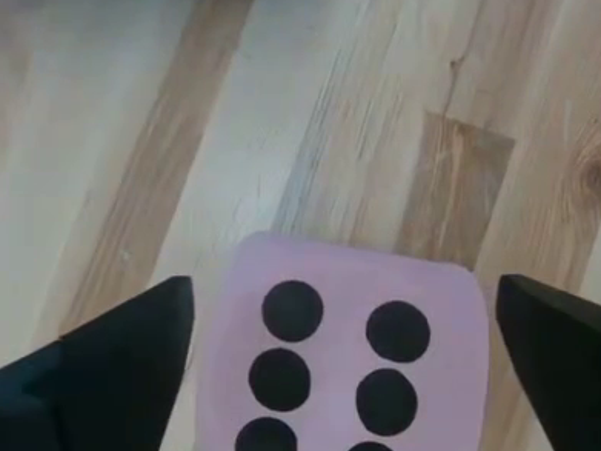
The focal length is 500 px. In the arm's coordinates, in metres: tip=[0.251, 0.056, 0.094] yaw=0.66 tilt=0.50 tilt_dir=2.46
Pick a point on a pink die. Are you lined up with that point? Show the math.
Pink die: at (345, 365)
Where the gripper would land: (357, 291)
Error right in the picture ≈ -0.004 m
Error up in the picture ≈ -0.020 m
Picture right, in the arm's axes = (cos(yaw), sin(yaw)) = (cos(0.66), sin(0.66)) = (0.790, 0.613)
Picture up, in the arm's axes = (-sin(yaw), cos(yaw)) = (-0.613, 0.790)
Move = error right × picture right + error up × picture up = -0.004 × (0.790, 0.613) + (-0.020) × (-0.613, 0.790) = (0.009, -0.018) m
Target = tip + move = (0.251, 0.056) + (0.009, -0.018) = (0.260, 0.038) m
Distance to move = √(0.009² + (-0.018)²) = 0.02012 m
Lined up (within 0.02 m)? 0.02012 ≥ 0.02, so no
